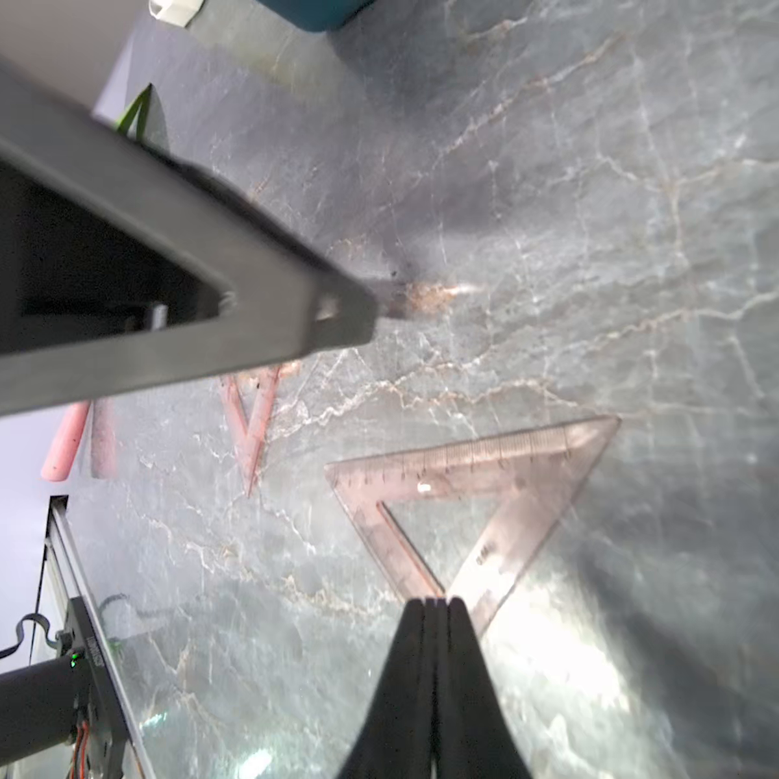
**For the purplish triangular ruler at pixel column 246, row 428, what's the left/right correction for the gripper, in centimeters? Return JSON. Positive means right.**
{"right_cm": -9.9}

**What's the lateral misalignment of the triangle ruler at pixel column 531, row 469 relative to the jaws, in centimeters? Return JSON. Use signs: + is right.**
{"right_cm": 2.8}

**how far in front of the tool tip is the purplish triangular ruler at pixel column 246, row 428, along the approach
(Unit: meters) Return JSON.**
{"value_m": 0.134}

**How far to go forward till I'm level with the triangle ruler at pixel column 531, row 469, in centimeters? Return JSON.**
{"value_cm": 3.5}

